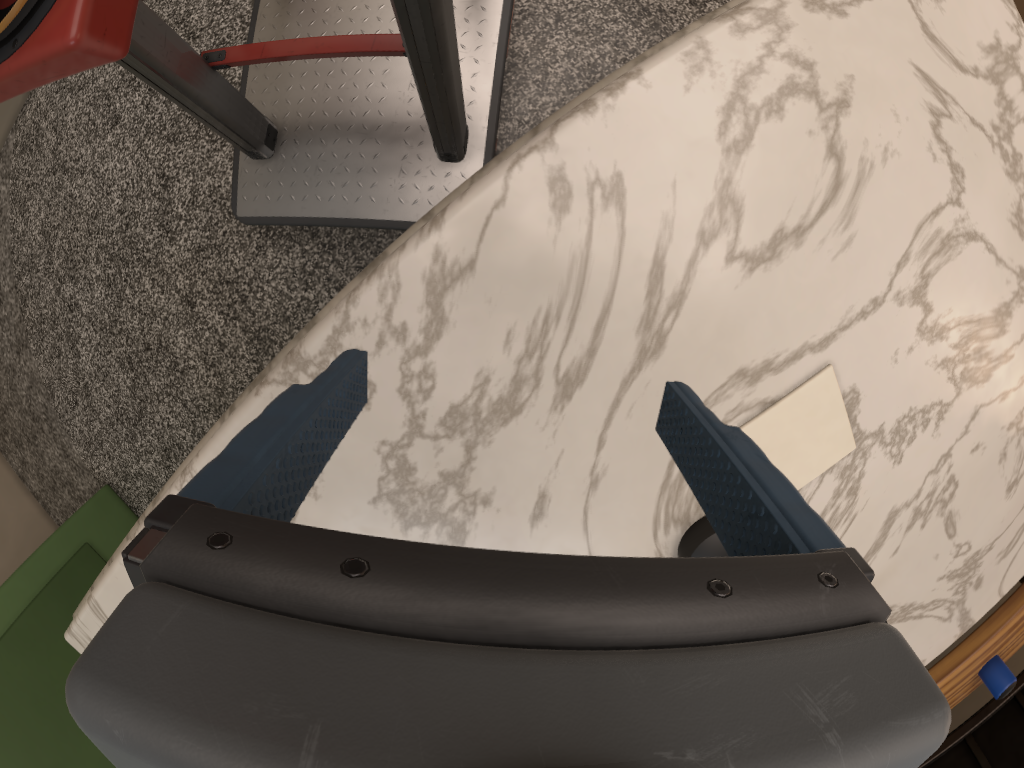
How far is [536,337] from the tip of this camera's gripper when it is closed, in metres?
0.17

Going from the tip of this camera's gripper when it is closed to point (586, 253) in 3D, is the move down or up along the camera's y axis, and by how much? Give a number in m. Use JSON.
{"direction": "up", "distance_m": 0.100}

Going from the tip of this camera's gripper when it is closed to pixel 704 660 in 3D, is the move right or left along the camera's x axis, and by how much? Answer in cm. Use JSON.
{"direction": "right", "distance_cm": 2.4}

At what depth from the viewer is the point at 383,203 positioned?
0.85 meters

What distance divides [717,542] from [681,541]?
4.1cm

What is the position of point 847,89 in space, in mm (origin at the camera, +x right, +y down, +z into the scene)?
(287, -252, 295)

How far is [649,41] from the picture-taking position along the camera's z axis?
895 millimetres

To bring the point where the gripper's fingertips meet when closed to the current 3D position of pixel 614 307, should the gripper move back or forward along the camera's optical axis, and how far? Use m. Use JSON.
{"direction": "forward", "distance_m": 0.158}

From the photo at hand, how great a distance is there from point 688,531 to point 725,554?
44mm

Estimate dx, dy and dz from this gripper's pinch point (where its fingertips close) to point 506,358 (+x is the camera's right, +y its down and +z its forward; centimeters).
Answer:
(-0.6, -2.3, 17.2)

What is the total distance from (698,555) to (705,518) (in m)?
0.04

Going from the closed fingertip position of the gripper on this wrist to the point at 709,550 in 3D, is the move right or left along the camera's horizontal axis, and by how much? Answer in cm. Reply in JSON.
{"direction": "right", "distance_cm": 18.4}

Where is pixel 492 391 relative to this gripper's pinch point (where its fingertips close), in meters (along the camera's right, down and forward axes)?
(-0.017, 0.003, 0.182)

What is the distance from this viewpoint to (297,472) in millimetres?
130

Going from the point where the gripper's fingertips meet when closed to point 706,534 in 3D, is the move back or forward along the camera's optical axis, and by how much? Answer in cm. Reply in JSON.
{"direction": "forward", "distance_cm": 21.2}

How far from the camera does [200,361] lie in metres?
1.16

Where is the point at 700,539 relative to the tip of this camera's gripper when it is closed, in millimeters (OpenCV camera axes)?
(176, 144, 214)

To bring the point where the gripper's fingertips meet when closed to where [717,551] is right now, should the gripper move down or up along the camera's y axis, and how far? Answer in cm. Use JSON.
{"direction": "down", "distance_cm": 15.5}

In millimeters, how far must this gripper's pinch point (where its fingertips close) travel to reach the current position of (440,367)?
184

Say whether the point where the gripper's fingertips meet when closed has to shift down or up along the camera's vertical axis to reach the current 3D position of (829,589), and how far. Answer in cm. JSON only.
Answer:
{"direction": "down", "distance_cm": 3.4}
